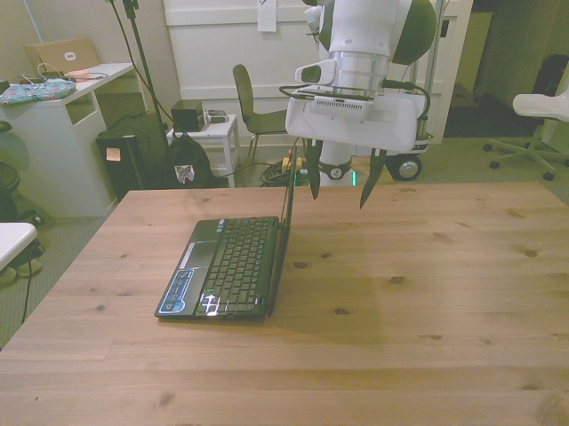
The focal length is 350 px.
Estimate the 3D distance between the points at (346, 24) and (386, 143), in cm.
16.7
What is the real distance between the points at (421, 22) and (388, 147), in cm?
19.5
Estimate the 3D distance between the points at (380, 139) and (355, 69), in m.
0.103
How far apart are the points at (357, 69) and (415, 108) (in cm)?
9.5
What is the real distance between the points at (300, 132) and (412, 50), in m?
0.215
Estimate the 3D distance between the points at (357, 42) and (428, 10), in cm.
15.1
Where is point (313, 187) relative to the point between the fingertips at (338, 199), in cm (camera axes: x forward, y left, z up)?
0.1, 4.1, 1.9
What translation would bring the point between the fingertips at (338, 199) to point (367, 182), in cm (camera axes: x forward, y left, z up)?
-3.9, -3.9, 2.4
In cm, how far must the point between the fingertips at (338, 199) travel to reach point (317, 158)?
7.5
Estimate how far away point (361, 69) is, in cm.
46.6
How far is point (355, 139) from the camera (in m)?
0.518
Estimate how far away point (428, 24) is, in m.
0.521
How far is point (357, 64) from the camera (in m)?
0.464
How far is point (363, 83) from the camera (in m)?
0.473
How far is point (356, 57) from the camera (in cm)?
46.2
